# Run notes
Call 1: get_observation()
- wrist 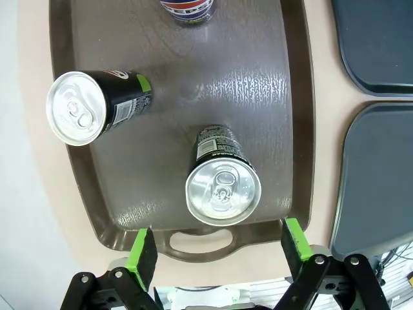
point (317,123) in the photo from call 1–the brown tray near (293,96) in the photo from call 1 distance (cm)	4.6
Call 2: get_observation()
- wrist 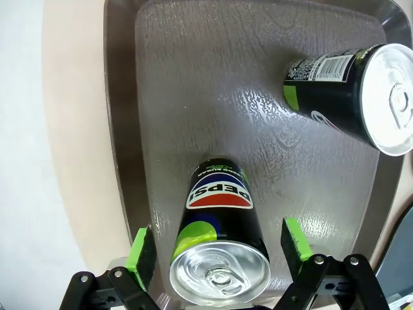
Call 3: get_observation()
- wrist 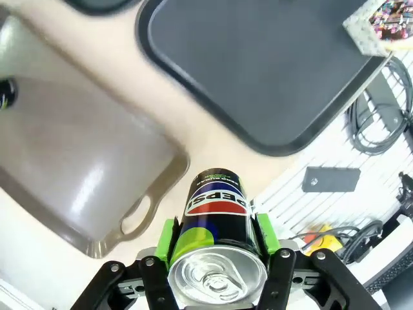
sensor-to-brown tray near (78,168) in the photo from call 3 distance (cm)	31.1
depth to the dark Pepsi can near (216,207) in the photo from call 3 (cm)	13.5
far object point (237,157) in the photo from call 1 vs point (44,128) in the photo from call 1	point (44,128) in the photo from call 1
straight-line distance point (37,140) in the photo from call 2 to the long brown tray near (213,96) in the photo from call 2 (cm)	19.6
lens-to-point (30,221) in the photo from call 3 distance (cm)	36.4
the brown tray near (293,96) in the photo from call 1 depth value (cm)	24.6
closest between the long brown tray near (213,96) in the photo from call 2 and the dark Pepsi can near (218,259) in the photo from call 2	dark Pepsi can
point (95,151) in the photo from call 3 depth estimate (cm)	30.0
